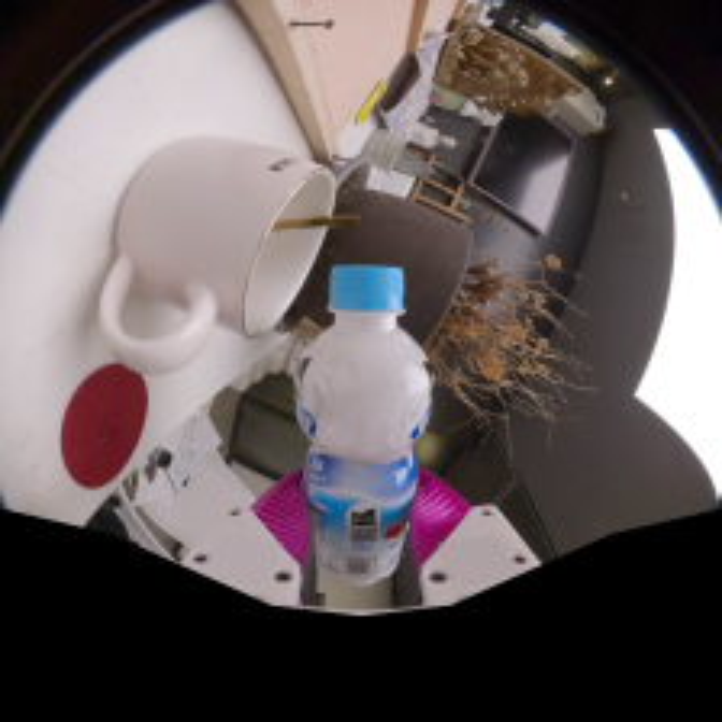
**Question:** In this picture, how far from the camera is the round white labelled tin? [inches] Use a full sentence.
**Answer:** I can't tell, because I don't see any round white labelled tin.

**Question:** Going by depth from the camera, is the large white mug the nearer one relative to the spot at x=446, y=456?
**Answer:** yes

